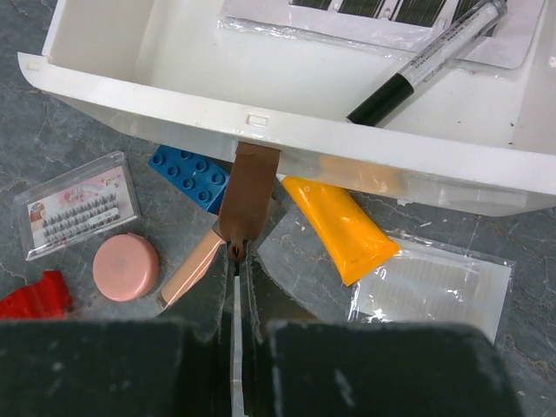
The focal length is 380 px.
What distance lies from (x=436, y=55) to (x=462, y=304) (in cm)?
16.6

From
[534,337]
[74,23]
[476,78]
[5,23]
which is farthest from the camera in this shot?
[5,23]

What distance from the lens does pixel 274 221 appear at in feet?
0.98

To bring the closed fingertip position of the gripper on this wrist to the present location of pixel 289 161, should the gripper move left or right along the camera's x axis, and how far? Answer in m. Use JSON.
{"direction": "right", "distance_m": 0.021}

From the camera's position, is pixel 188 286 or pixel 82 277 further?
pixel 82 277

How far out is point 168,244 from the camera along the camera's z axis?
309mm

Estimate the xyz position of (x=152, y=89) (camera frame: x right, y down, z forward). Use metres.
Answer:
(-0.057, -0.054, 0.165)

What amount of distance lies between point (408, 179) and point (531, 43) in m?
0.11

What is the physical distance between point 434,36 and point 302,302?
0.629 ft

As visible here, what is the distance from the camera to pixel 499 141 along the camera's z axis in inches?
7.99

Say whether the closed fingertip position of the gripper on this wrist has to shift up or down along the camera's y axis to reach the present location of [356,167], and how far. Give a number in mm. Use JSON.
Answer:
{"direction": "up", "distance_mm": 35}

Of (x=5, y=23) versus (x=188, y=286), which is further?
(x=5, y=23)

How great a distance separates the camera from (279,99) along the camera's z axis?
221 mm

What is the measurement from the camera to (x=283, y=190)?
299 millimetres

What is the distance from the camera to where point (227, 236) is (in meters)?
0.15

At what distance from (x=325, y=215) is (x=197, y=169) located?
0.322 feet

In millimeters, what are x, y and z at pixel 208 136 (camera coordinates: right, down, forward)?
(-34, -34, 177)

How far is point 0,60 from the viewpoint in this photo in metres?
0.37

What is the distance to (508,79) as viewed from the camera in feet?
0.67

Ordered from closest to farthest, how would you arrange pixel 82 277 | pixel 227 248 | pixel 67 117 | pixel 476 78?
pixel 227 248 → pixel 476 78 → pixel 82 277 → pixel 67 117

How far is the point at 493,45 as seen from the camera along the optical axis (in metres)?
0.21

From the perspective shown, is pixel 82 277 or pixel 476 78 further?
pixel 82 277

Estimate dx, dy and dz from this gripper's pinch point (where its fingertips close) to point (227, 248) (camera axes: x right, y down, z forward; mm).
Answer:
(-2, -3, -16)

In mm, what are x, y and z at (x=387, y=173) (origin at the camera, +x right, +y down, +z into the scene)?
(45, -15, 163)

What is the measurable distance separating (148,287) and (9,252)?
0.16 metres

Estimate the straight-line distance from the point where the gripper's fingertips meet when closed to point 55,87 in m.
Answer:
0.12

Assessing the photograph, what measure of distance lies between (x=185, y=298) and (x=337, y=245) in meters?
0.20
